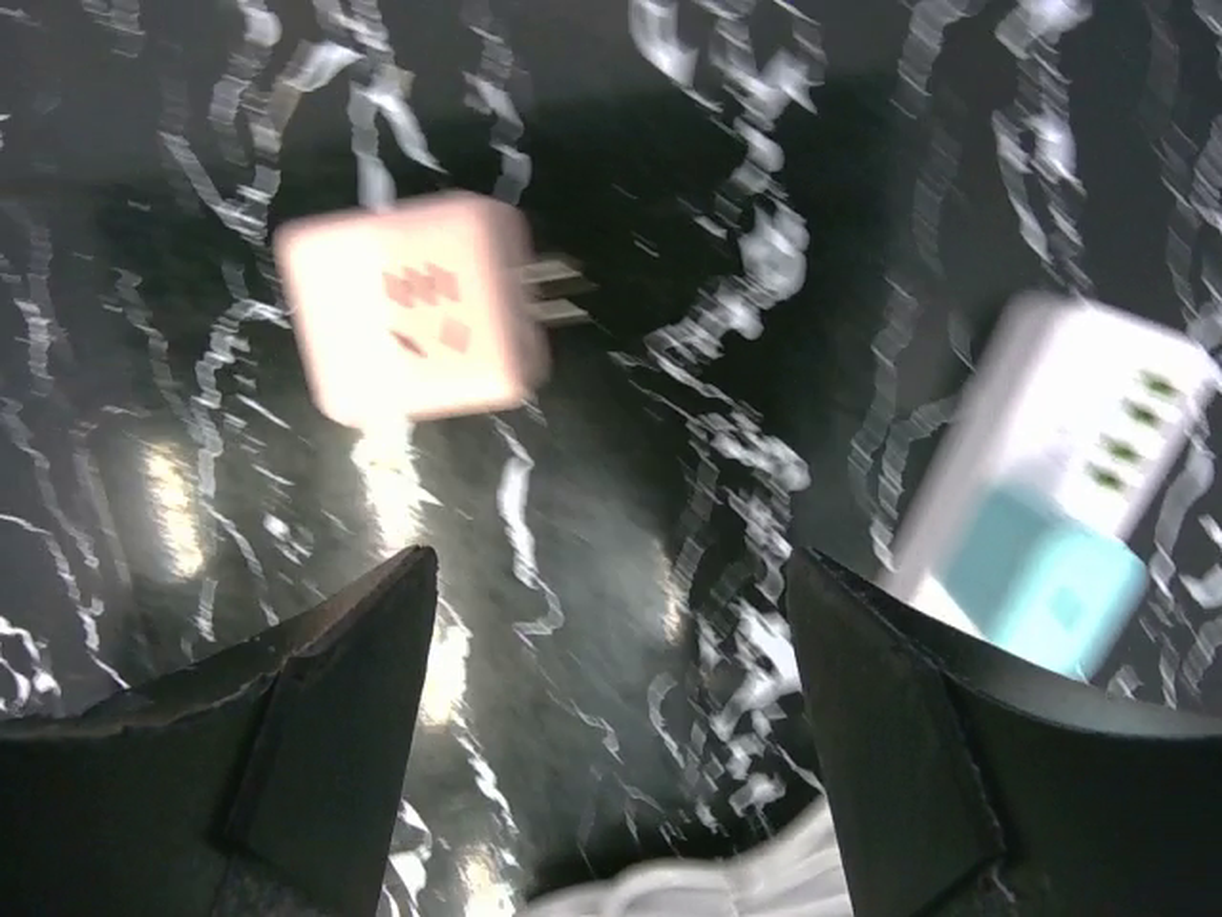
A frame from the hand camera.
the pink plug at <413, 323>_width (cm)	6
